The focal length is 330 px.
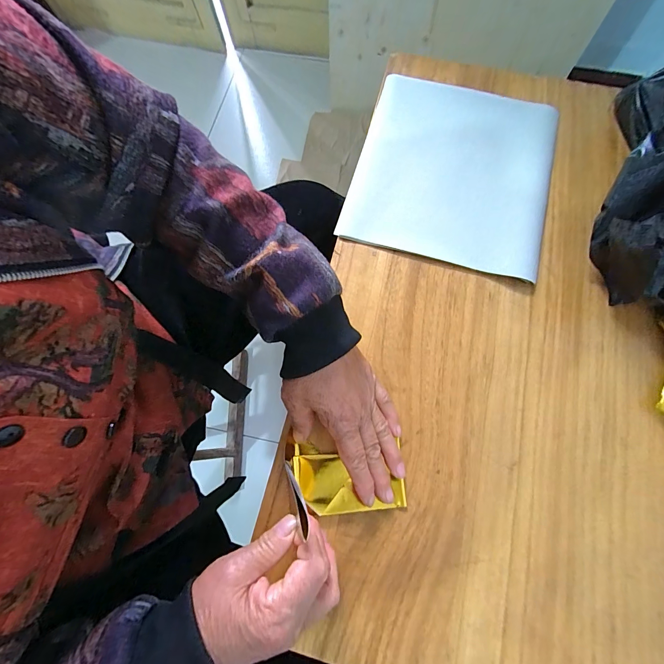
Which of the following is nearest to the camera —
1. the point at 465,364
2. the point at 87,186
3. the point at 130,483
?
the point at 87,186

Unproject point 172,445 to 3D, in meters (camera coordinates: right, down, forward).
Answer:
(-0.147, 0.104, 0.313)

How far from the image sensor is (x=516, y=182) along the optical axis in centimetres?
37.8

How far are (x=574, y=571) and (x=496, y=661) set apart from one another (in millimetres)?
95

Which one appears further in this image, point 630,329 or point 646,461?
point 630,329

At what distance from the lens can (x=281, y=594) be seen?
0.225 metres

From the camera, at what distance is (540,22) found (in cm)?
75.2

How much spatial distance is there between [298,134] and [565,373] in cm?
98.0

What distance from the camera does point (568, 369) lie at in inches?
12.80

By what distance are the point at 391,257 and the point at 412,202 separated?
0.076m

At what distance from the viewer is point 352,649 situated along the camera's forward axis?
0.897 feet

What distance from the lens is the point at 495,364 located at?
33.0 centimetres

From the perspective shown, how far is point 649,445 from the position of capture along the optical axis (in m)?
0.304

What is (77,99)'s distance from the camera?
186 mm

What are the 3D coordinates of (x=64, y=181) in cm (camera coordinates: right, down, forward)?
(-16.9, -9.6, 20.9)

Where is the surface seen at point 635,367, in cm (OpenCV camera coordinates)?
(30.2, 3.4, 32.3)

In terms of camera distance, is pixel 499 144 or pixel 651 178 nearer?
pixel 651 178

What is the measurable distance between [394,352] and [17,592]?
29.8 cm

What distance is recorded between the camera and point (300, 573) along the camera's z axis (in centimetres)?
23.2

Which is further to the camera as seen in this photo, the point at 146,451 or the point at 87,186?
the point at 146,451

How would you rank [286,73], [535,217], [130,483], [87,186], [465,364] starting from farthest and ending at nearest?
[286,73] > [535,217] > [465,364] > [130,483] > [87,186]

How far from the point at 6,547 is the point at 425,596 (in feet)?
0.941

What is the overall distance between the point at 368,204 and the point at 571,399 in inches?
11.50
